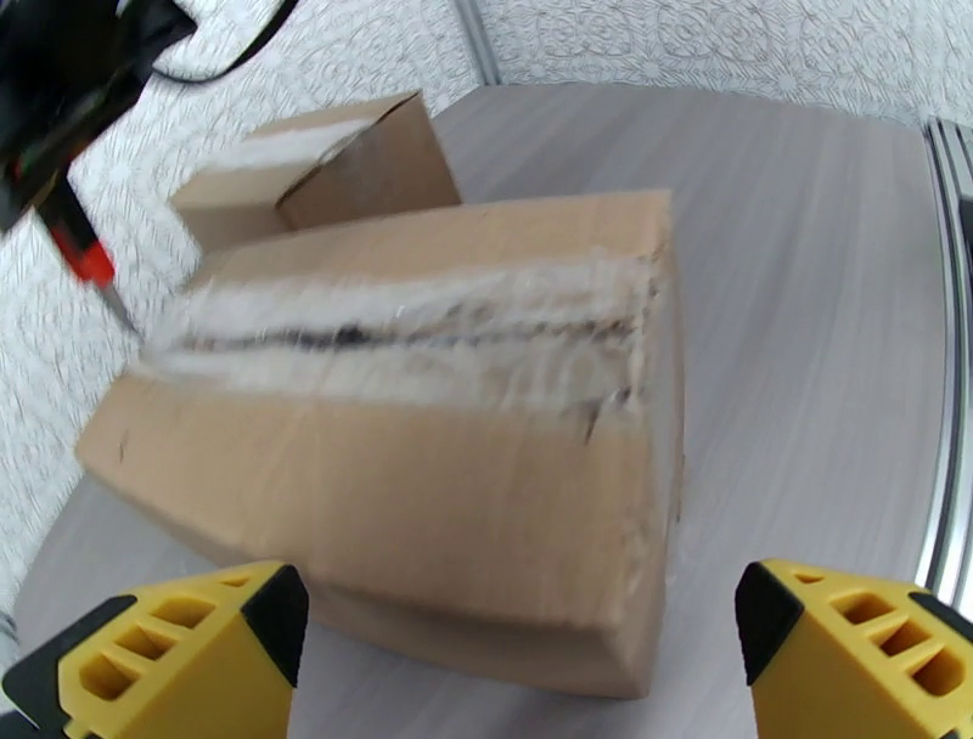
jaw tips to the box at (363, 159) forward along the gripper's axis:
0.251 metres
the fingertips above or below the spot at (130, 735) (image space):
above
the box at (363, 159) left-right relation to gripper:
left
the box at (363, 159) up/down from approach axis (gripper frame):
up 0.057 metres
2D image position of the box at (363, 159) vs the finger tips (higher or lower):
higher
